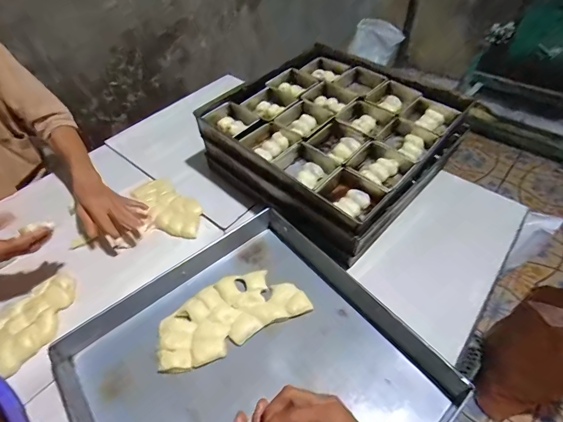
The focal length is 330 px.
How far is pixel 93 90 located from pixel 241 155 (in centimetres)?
84.9

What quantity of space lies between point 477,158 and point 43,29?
240.6 cm

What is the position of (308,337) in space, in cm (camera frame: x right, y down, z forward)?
(4.7, 22.1, 57.3)

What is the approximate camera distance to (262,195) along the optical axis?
0.723 m

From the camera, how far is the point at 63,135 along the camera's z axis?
74.4 cm

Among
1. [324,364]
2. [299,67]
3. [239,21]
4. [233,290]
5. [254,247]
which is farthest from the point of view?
[239,21]

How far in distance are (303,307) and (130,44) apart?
1.186m

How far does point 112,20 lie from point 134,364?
1.158 meters

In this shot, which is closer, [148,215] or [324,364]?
[324,364]

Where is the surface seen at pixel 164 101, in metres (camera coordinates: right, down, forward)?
(-0.500, -0.469, 1.410)

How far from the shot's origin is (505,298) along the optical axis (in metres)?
1.527

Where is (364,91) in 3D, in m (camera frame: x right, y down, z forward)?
(0.213, -0.307, 0.842)

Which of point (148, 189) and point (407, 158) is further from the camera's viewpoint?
point (148, 189)

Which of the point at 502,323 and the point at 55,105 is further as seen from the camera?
the point at 502,323

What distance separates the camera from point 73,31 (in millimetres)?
1085

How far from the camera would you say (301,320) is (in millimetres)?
587

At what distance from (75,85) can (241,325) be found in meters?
1.081

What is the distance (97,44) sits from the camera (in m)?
1.159

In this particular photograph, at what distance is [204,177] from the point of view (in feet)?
2.771

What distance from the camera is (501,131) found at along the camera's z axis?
224.0 cm

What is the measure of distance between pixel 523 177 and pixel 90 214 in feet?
8.239

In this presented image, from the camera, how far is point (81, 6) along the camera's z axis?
106.7cm

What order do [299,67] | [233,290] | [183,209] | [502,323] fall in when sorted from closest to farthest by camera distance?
[233,290]
[183,209]
[299,67]
[502,323]
